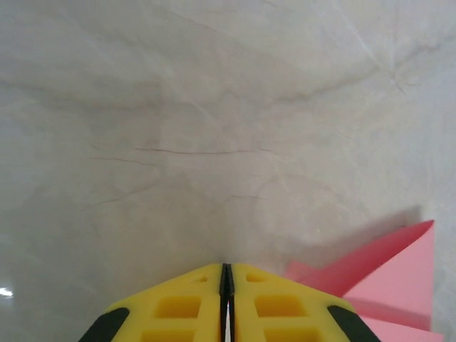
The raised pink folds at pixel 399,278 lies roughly 7.9 cm from the fingertips.
